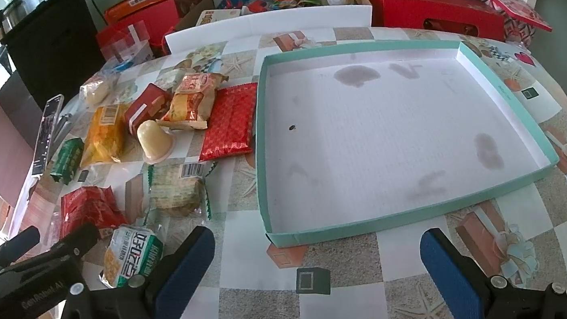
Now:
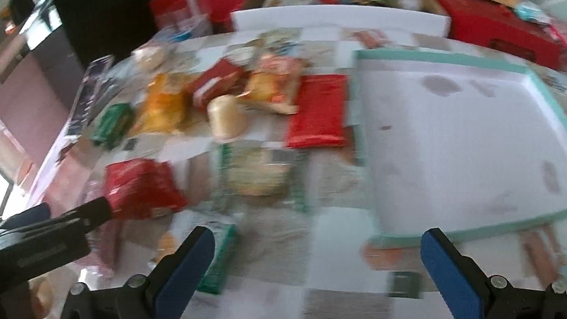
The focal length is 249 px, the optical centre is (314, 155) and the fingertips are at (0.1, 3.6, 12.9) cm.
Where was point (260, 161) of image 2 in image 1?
[176, 177]
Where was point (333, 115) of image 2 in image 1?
[240, 124]
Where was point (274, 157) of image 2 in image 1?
[186, 171]
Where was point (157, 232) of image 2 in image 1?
[106, 250]
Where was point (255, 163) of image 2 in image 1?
[172, 179]
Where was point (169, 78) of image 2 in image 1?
[106, 111]
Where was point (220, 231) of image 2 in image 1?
[143, 242]
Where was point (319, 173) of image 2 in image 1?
[229, 180]
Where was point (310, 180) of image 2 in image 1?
[221, 188]
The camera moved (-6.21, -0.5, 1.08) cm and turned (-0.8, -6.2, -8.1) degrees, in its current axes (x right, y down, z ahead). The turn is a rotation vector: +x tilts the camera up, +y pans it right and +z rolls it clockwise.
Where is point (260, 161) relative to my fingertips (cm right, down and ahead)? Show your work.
Match in image 1: (176, 177)
Lens distortion: too large to triangulate
Estimated depth ≈ 20.7 cm
Right of the camera = (x - centre x) * depth / focal length = (260 - 314) * 20.7 / 249 = -4.5 cm
Down from the camera = (y - centre y) * depth / focal length = (161 - 155) * 20.7 / 249 = 0.5 cm
From the fingertips = (right, down, depth) - fingertips = (-4.5, 0.5, 20.7) - (0.1, 3.6, 12.9) = (-4.6, -3.1, 7.8) cm
Would the fingertips close on that exact spot? no
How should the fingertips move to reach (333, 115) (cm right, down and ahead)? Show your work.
Match in image 1: (240, 124)
Lens distortion: small
With the camera's turn undone = (240, 124) rotated by (0.8, 6.2, 8.1) degrees = (273, 113)
Disparity in x = 273 - 333 = -60 px
Pixels from centre = 273 - 314 = -41 px
Depth = (focal length * move right - pixels from centre * move ahead) / disparity = (249 * (-6.21) - (-41) * 1.08) / (-60) = (-1546.29 - (-44.28)) / (-60) = -1502.01 / (-60) = 25.0 cm
Right of the camera = (x - centre x) * depth / focal length = (333 - 314) * 25.0 / 249 = 1.9 cm
Down from the camera = (y - centre y) * depth / focal length = (115 - 155) * 25.0 / 249 = -4.0 cm
From the fingertips = (right, down, depth) - fingertips = (1.9, -4.0, 25.0) - (0.1, 3.6, 12.9) = (1.8, -7.6, 12.1) cm
Would the fingertips close on that exact spot? no
